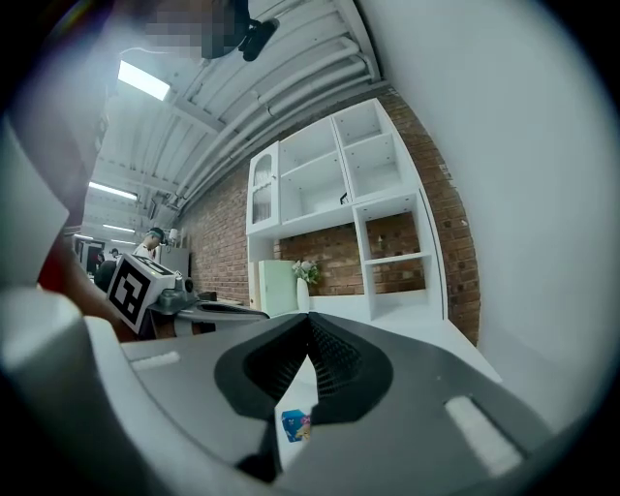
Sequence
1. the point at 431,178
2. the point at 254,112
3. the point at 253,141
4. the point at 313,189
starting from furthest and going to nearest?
the point at 253,141 → the point at 254,112 → the point at 313,189 → the point at 431,178

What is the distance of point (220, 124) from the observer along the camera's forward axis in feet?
4.472

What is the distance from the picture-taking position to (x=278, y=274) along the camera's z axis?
849 millimetres

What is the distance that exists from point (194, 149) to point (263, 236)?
2.125 meters

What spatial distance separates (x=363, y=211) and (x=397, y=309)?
0.482 meters

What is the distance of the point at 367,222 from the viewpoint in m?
0.855

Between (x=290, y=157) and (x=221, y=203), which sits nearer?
(x=290, y=157)

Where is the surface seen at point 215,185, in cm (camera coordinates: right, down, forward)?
(-154.0, -96.2, 203.1)

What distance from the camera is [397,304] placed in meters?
0.650

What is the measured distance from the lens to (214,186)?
2045 millimetres

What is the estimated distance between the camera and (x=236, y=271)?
1433 millimetres

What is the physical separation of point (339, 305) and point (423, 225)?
58.8 centimetres

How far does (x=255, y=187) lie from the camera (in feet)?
3.098

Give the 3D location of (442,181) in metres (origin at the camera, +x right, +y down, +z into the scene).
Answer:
(0.774, -0.375, 0.657)

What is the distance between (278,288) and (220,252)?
49.33 inches

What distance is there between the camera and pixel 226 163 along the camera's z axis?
1668 mm

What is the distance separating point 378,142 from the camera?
2.015 ft

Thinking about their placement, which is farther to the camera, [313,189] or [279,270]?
[313,189]

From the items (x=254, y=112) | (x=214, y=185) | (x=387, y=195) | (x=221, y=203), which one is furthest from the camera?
(x=214, y=185)

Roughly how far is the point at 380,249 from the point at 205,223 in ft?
7.881

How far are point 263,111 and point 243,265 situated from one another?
158.4cm

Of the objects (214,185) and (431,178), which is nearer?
(431,178)

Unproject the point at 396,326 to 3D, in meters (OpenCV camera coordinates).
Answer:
(0.299, 0.287, 0.433)
